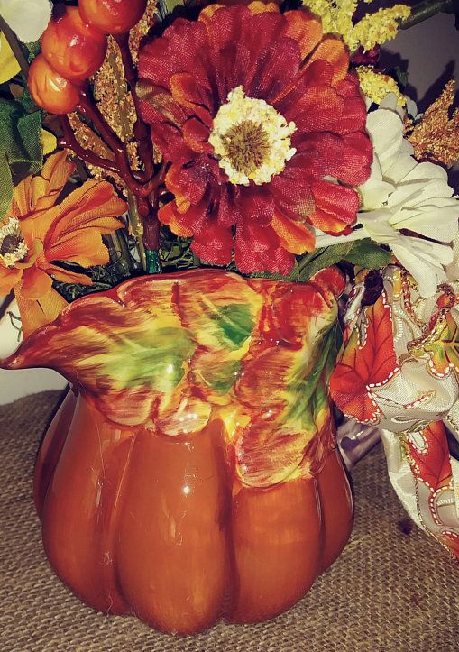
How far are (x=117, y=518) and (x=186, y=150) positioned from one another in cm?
23

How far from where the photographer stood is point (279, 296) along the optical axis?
13.9 inches

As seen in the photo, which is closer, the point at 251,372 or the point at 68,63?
the point at 68,63

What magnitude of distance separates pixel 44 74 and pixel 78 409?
21cm

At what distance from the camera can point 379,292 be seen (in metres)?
0.47

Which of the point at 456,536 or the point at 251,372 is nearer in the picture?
the point at 251,372

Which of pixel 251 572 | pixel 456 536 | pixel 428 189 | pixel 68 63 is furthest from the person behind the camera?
pixel 456 536

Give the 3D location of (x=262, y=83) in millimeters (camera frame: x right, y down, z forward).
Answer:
(15, -110, 302)

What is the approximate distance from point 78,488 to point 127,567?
58 millimetres

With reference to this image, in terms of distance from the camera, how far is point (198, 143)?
0.97ft

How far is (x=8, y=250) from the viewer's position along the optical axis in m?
0.37

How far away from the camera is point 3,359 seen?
1.24 ft

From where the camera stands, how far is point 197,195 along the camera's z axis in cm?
30

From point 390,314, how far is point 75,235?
216mm

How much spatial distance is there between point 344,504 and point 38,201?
0.97 feet

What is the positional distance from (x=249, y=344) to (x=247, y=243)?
70 mm

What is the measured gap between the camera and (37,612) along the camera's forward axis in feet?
1.61

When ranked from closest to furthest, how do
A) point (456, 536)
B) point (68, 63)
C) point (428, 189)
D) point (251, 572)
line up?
point (68, 63), point (428, 189), point (251, 572), point (456, 536)

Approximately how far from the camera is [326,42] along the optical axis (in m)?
0.31

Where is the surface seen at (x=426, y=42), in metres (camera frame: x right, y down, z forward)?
(0.25, -0.36, 0.85)

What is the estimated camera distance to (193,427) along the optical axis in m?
0.39

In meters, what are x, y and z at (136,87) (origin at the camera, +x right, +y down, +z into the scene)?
(-0.04, -0.11, 0.30)

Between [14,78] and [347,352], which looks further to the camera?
[347,352]
